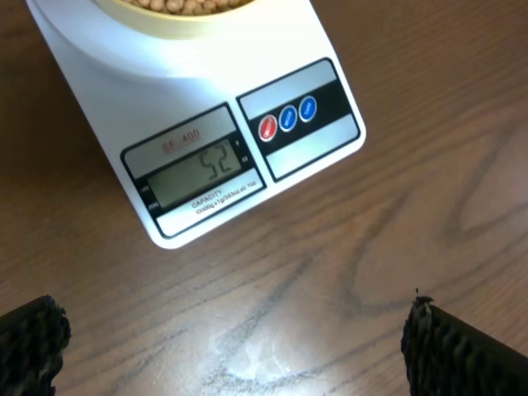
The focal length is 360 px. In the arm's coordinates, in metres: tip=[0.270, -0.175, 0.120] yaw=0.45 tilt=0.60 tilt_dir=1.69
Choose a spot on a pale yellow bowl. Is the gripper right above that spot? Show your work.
Pale yellow bowl: at (162, 25)
Going straight down, the gripper lands at: (192, 272)
Gap right in the picture ≈ -0.023 m
Gap up in the picture ≈ 0.114 m
Picture right, in the arm's axes = (cos(yaw), sin(yaw)) = (cos(0.45), sin(0.45)) = (0.900, 0.435)
Picture up, in the arm's axes = (-sin(yaw), cos(yaw)) = (-0.435, 0.900)
Move = gap right × picture right + gap up × picture up = -0.023 × (0.900, 0.435) + 0.114 × (-0.435, 0.900) = (-0.070, 0.093) m
Target = tip + move = (0.270, -0.175) + (-0.070, 0.093) = (0.200, -0.082) m
Distance to move = √((-0.070)² + 0.093²) = 0.116 m
Lined up (within 0.02 m)? 0.116 ≥ 0.02, so no
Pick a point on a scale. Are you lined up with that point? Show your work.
Scale: at (221, 111)
Going straight down, the gripper lands at: (192, 272)
Gap right in the picture ≈ 0.012 m
Gap up in the picture ≈ 0.093 m
Picture right, in the arm's axes = (cos(yaw), sin(yaw)) = (cos(0.45), sin(0.45)) = (0.900, 0.435)
Picture up, in the arm's axes = (-sin(yaw), cos(yaw)) = (-0.435, 0.900)
Move = gap right × picture right + gap up × picture up = 0.012 × (0.900, 0.435) + 0.093 × (-0.435, 0.900) = (-0.030, 0.089) m
Target = tip + move = (0.270, -0.175) + (-0.030, 0.089) = (0.240, -0.086) m
Distance to move = √((-0.030)² + 0.089²) = 0.094 m
Lined up (within 0.02 m)? 0.094 ≥ 0.02, so no
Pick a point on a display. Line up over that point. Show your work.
Display: at (199, 171)
Going straight down, the gripper lands at: (192, 272)
Gap right in the picture ≈ 0.001 m
Gap up in the picture ≈ 0.059 m
Picture right, in the arm's axes = (cos(yaw), sin(yaw)) = (cos(0.45), sin(0.45)) = (0.900, 0.435)
Picture up, in the arm's axes = (-sin(yaw), cos(yaw)) = (-0.435, 0.900)
Move = gap right × picture right + gap up × picture up = 0.001 × (0.900, 0.435) + 0.059 × (-0.435, 0.900) = (-0.025, 0.054) m
Target = tip + move = (0.270, -0.175) + (-0.025, 0.054) = (0.245, -0.121) m
Distance to move = √((-0.025)² + 0.054²) = 0.060 m
Lined up already (within 0.02 m)? 0.060 ≥ 0.02, so no
